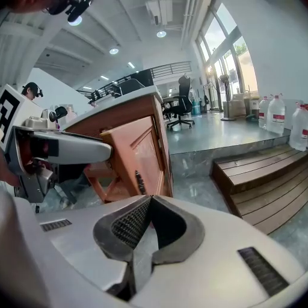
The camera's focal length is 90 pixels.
real distance the spot at (81,97) to the spot at (133,108) (metres): 5.67
closest between the spot at (164,111) and the spot at (96,196): spot at (96,196)
distance from camera to the spot at (88,189) (metres): 1.04
depth reading for the spot at (218,88) (metres): 2.99
farther from camera (the spot at (81,97) vs the spot at (133,108)): spot at (81,97)
depth at the spot at (183,122) (metres): 1.82
the spot at (218,88) / the spot at (164,111) distance (metres): 3.45
